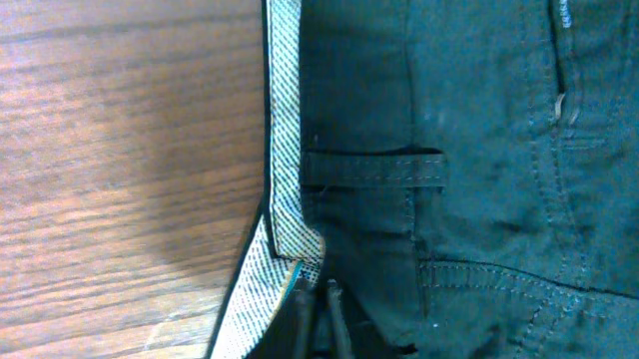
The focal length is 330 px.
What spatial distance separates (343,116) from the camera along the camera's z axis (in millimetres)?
125

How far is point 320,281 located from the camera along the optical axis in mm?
126

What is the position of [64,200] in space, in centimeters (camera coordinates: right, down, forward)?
(-9.8, 0.8, 12.2)

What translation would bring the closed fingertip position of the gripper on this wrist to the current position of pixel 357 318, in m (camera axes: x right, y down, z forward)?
(0.009, -0.004, -0.026)

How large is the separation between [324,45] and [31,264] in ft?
0.459

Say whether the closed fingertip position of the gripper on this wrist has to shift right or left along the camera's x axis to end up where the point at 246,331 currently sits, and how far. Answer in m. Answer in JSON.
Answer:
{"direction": "left", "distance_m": 0.029}

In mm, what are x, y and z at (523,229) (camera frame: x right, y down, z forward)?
(85, 21, 136)

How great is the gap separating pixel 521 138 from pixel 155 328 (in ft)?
0.552

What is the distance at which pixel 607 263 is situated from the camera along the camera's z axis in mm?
138

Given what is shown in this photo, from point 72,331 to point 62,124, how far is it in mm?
80

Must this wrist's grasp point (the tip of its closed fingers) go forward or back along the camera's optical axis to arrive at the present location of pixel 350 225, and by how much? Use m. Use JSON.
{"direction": "forward", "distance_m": 0.031}

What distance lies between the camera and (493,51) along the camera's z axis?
131 millimetres

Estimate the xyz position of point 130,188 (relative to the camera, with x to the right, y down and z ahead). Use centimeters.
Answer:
(-7.4, 0.3, 12.4)

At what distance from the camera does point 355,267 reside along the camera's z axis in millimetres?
127

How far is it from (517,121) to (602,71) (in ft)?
0.135

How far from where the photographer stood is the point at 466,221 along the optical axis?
134 mm

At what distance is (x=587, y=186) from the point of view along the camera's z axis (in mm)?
137

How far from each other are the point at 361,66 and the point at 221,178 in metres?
0.070

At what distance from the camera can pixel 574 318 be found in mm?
138

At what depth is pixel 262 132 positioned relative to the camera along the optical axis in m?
0.127

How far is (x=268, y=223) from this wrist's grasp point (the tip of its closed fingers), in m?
0.039

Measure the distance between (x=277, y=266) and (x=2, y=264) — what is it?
0.104 metres
